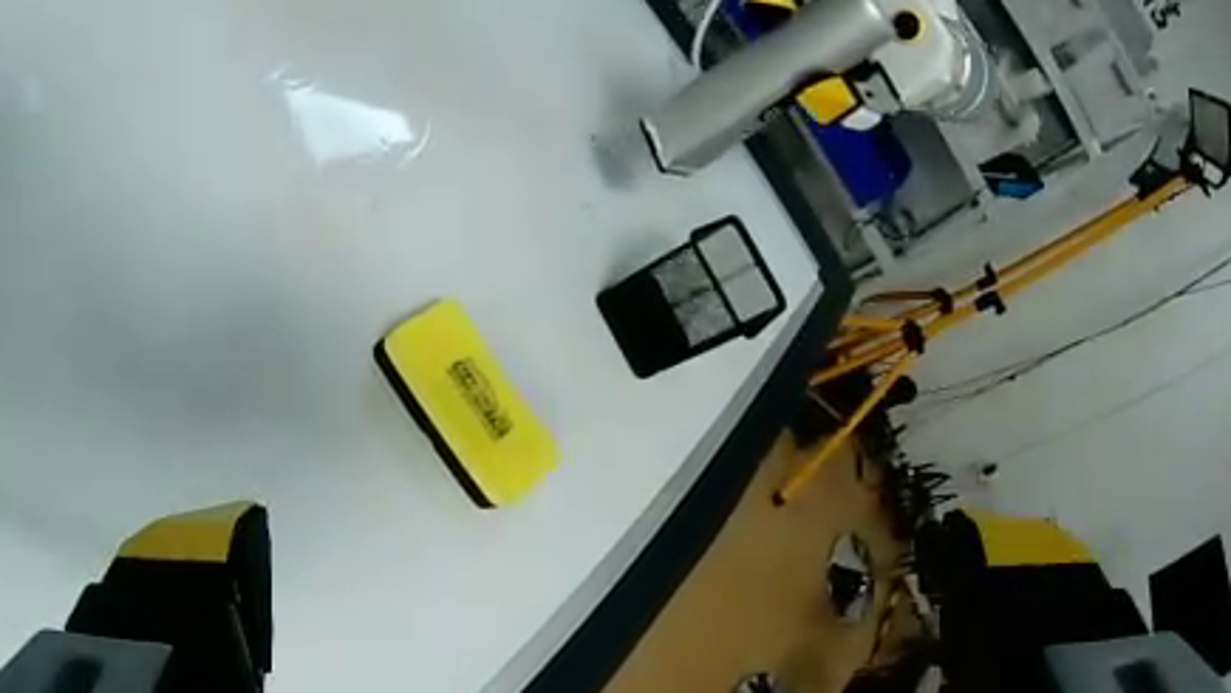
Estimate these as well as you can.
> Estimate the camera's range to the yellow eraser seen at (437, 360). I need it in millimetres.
It's roughly 295 millimetres from the lens.
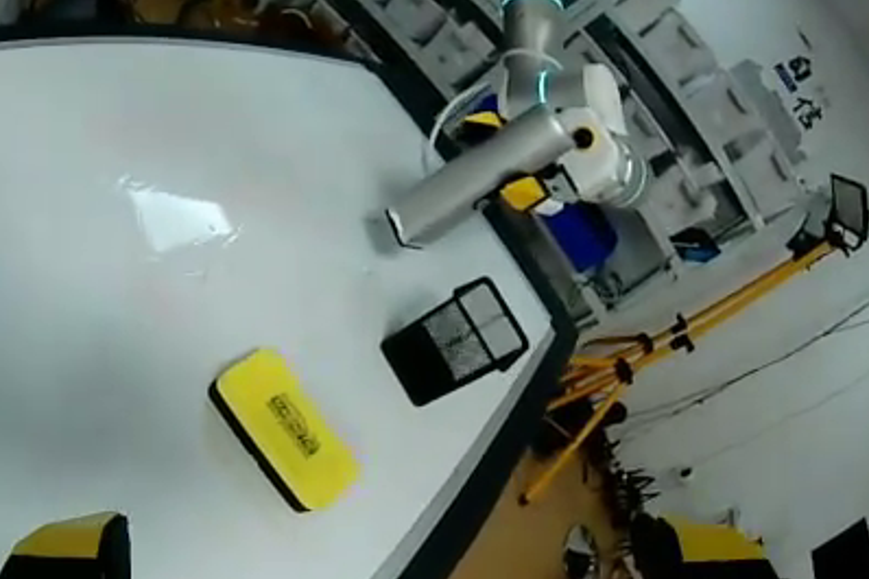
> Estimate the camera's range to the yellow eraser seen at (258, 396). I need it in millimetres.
It's roughly 289 millimetres from the lens.
